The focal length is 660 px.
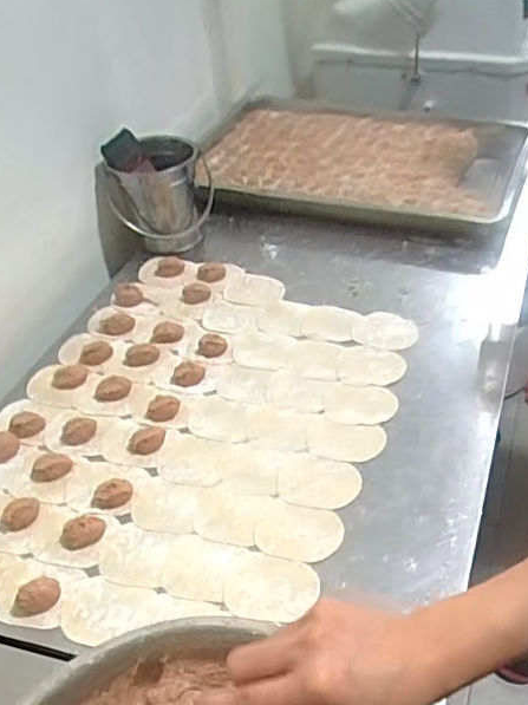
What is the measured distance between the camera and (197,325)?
965mm

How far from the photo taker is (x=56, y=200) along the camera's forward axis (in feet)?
3.673

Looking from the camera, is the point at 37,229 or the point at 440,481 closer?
the point at 440,481

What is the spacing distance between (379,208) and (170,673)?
838 millimetres

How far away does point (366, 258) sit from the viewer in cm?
107.5

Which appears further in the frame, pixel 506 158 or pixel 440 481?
pixel 506 158

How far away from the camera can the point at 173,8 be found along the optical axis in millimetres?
1329

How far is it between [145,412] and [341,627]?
53.4 centimetres

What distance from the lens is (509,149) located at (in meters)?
1.273

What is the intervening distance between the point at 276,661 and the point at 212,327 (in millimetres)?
677

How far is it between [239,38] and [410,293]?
751mm

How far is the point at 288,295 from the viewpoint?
1014mm

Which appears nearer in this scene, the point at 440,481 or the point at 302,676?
the point at 302,676

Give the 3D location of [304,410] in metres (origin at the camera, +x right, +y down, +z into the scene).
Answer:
(0.050, 0.072, 0.800)

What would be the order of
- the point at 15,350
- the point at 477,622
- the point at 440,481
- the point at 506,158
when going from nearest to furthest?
the point at 477,622 < the point at 440,481 < the point at 15,350 < the point at 506,158

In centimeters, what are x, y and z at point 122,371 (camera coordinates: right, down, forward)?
(-18.0, 3.1, 89.7)

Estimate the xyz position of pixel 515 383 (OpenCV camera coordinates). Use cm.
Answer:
(78.5, 9.6, 201.0)

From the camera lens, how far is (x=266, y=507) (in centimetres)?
68.8

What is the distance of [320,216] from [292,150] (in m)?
0.254

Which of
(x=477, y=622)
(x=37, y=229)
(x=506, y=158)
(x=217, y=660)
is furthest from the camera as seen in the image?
(x=506, y=158)

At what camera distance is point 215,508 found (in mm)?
698

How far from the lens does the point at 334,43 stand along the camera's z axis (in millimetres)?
1570

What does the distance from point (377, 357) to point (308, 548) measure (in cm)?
31.5
